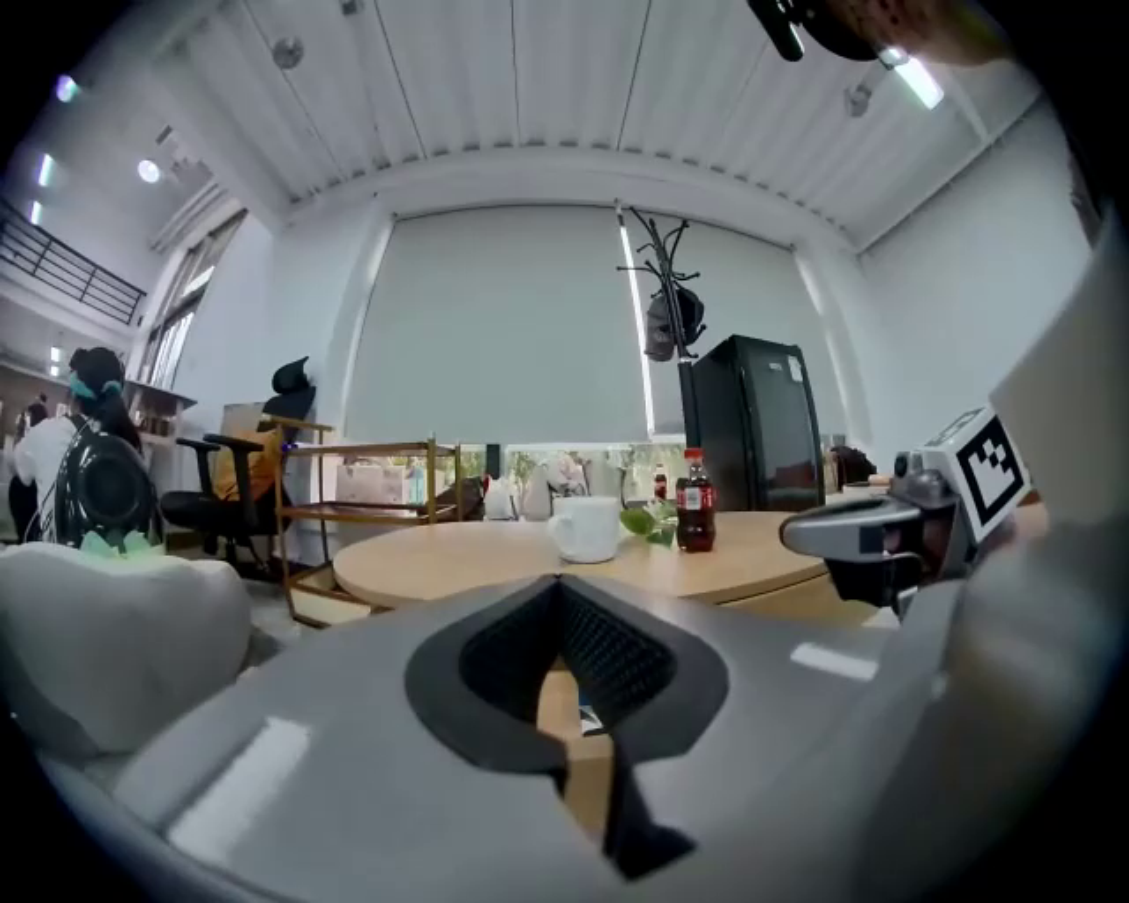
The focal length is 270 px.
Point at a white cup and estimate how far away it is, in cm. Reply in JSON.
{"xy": [586, 522], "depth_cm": 35.8}
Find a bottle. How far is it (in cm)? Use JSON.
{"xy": [695, 491], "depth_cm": 37.7}
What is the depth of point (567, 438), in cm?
141.2
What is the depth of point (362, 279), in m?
1.403
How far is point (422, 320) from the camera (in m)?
1.474
